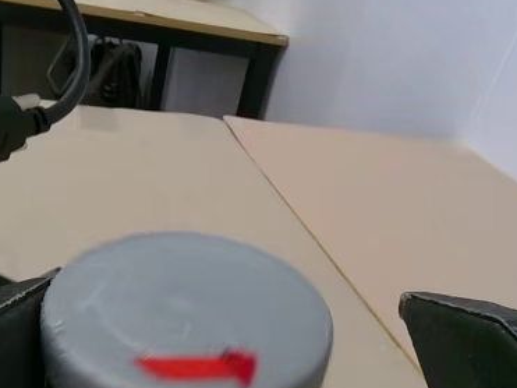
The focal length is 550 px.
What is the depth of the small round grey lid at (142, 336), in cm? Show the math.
True span ≈ 4.3 cm
Opposite edges: (42, 322), (326, 362)
Apparent span = √((326 - 42)² + (362 - 322)²) = 287 px
Distance = focal length · true span / apparent span = 550 · 4.3 / 287 = 8.2 cm
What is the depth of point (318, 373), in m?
0.084
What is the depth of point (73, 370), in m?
0.073
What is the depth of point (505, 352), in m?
0.073
